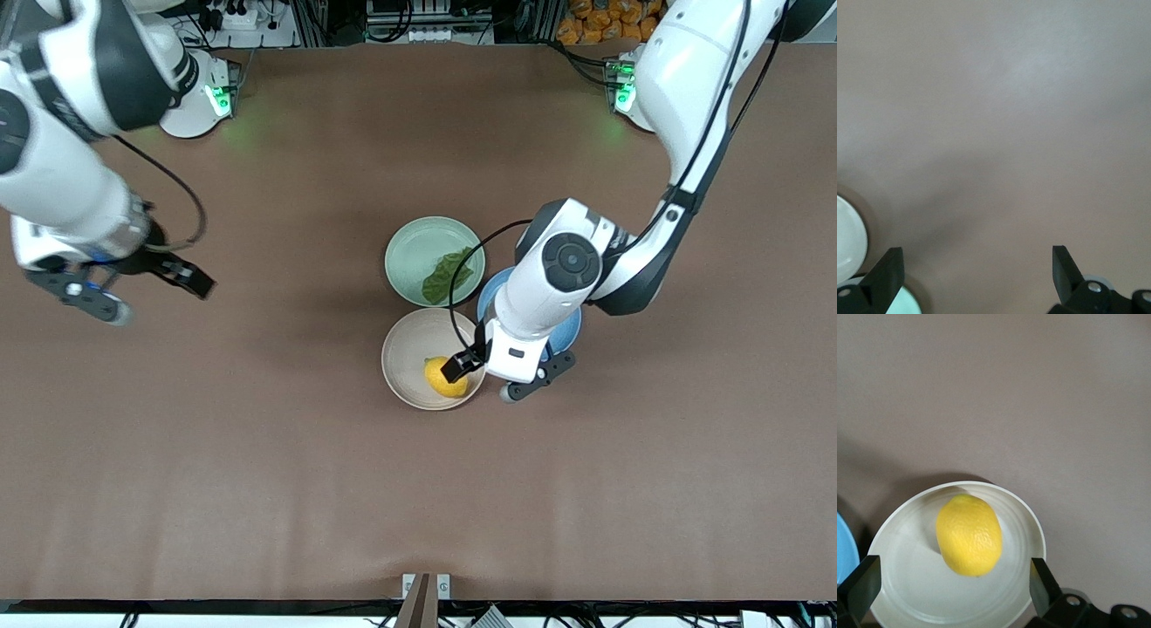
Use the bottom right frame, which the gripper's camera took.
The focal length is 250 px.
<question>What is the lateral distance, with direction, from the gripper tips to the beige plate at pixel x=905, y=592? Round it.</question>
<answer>6 cm to the left</answer>
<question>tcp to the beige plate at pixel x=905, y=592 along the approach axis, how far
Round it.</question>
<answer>~11 cm</answer>
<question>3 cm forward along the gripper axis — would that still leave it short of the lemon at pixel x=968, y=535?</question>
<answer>yes</answer>
